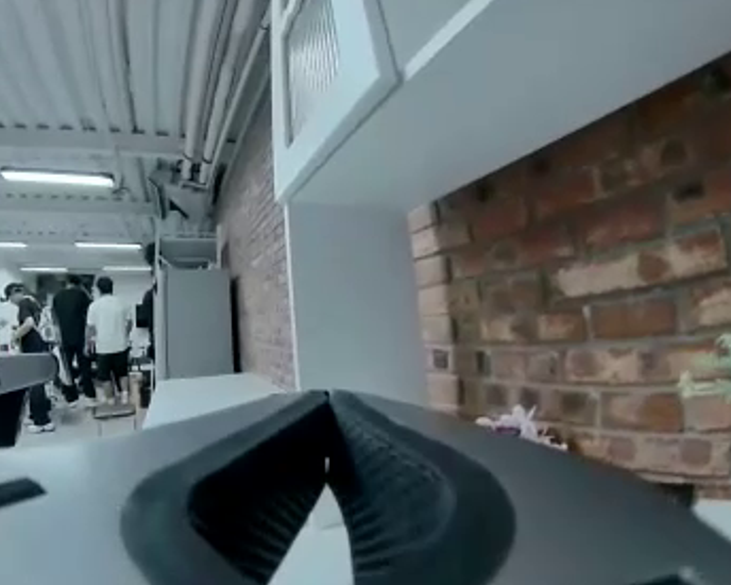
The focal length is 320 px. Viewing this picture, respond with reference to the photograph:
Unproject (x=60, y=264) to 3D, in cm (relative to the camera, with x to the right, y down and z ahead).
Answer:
(-409.5, -20.8, 323.9)

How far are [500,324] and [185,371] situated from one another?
225.4 centimetres

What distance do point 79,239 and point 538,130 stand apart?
16.301 ft

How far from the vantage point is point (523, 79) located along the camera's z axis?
0.23 meters

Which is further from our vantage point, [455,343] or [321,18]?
[455,343]

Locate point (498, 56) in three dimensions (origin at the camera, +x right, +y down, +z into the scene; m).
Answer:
(0.108, -0.176, 0.199)

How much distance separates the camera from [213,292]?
228.0 centimetres

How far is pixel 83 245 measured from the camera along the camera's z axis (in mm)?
3383

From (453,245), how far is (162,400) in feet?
4.47

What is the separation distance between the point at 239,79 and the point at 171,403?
5.891 ft

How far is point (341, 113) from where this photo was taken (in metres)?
0.27

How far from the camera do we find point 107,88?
166.7cm

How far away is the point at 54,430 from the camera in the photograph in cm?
223.3

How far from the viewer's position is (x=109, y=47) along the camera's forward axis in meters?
1.32

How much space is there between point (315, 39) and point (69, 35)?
7.654ft

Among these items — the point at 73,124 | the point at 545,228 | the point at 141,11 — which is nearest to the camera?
the point at 545,228

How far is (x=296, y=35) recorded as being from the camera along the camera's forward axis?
39.5 centimetres

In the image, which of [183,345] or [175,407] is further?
[183,345]

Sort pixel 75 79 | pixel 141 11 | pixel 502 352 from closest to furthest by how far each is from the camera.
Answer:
pixel 502 352 < pixel 141 11 < pixel 75 79

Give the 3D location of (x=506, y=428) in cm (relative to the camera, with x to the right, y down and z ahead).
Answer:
(18.5, 18.1, 40.5)

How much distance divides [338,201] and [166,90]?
2.47 metres

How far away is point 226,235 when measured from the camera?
2.77 meters

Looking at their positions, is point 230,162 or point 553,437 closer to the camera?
point 553,437
